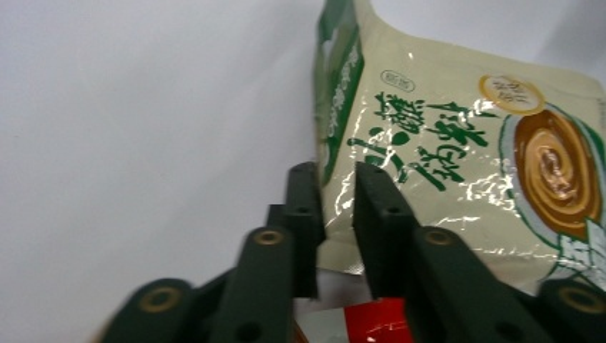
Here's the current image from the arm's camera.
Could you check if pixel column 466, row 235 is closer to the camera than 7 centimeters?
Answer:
nope
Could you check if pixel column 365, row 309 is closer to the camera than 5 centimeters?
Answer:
nope
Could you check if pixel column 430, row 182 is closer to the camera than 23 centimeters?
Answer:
yep
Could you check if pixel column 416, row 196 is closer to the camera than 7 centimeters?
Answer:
nope
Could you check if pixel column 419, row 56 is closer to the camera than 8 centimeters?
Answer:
nope
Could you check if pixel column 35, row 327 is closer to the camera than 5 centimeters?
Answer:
nope
